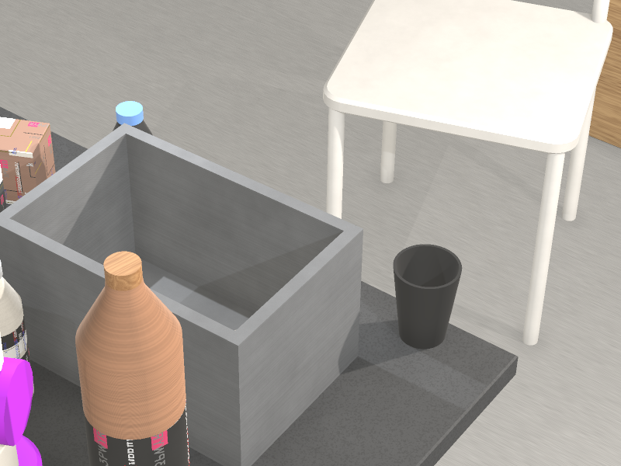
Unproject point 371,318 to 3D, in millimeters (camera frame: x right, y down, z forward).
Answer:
(65, 91, 1623)

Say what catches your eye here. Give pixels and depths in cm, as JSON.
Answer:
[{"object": "cup", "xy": [424, 303], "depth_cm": 153.7}]

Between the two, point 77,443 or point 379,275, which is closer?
point 77,443

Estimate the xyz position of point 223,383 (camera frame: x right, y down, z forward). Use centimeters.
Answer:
(-7.9, 13.6, 138.7)

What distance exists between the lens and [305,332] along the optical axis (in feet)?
4.76

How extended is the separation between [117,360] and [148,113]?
2.15 metres

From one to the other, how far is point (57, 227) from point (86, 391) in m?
0.32

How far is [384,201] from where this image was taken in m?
3.10

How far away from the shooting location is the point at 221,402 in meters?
1.41

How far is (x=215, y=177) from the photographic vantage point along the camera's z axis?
154.0 centimetres

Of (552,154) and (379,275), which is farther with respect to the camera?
(379,275)

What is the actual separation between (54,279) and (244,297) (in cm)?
23.5

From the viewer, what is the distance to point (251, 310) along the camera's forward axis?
1.62 metres

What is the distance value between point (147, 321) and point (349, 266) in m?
0.31

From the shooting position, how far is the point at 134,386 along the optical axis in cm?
123.7

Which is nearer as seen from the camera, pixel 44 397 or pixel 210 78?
pixel 44 397

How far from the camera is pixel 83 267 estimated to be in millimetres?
1422

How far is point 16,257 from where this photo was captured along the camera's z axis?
1.48m
